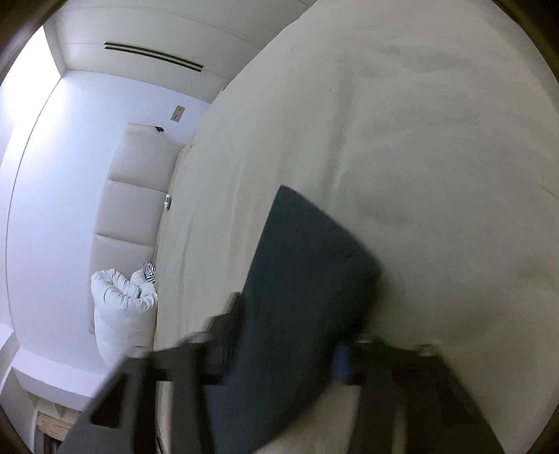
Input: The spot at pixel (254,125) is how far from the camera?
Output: 0.28 m
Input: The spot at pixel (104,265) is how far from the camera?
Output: 1.37 m
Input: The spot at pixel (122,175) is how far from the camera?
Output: 1.41 m
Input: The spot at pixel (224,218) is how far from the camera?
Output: 0.28 m
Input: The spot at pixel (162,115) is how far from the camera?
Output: 1.64 m
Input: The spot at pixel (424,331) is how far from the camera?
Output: 0.07 m
